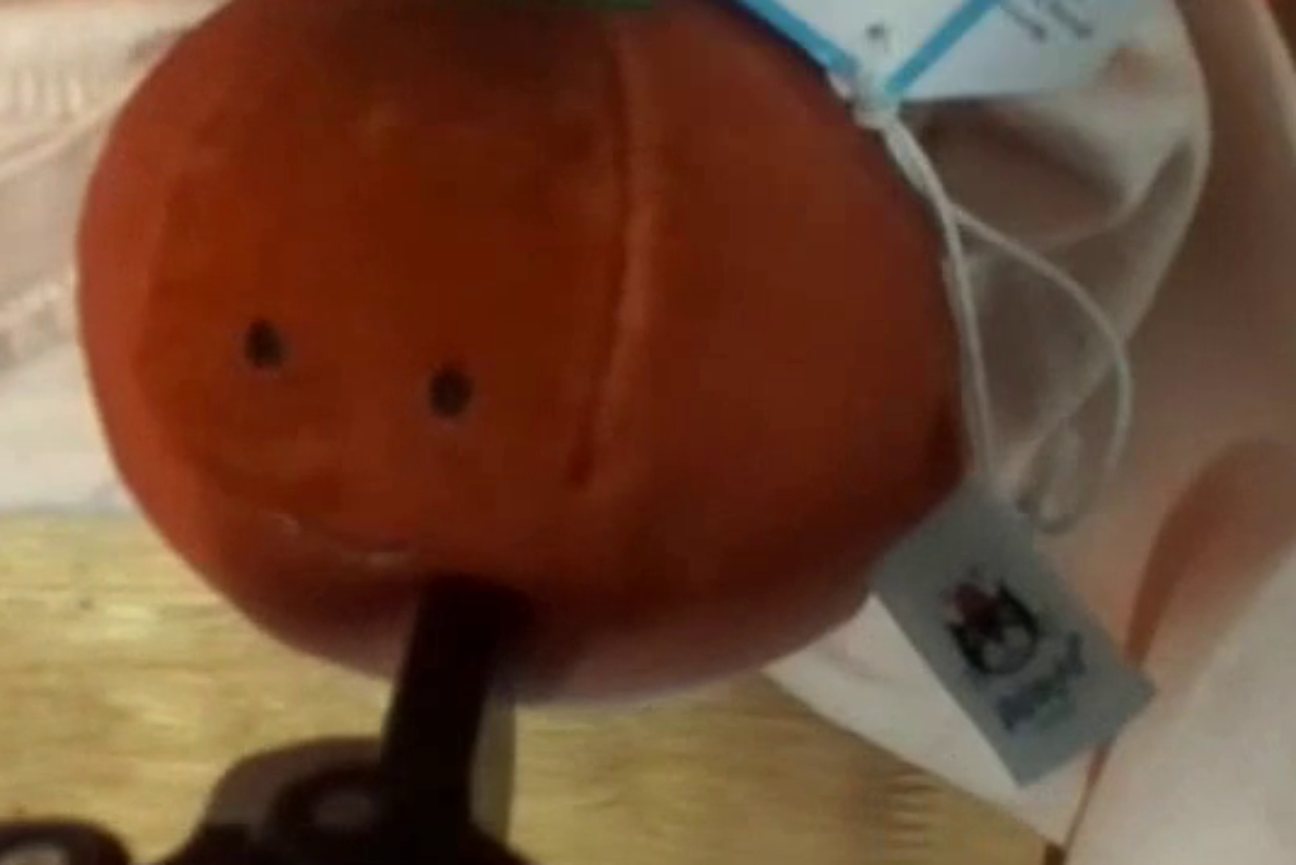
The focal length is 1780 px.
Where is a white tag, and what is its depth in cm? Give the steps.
Position in the image: (1001, 628)
Edge pixels: (943, 684), (1066, 589)
Size in the image = √((1066 − 943)² + (684 − 589)²) = 155 px
Real size ≈ 1.5 cm
Depth = focal length × real size / size in the image = 1780 × 1.5 / 155 = 17.2 cm
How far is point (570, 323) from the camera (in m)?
0.14
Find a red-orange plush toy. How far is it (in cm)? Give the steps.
Position in the image: (517, 321)
Edge pixels: (81, 266), (956, 380)
Size in the image = √((956 − 81)² + (380 − 266)²) = 882 px
Real size ≈ 7.8 cm
Depth = focal length × real size / size in the image = 1780 × 7.8 / 882 = 15.7 cm
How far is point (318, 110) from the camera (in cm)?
14.9
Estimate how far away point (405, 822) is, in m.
0.11
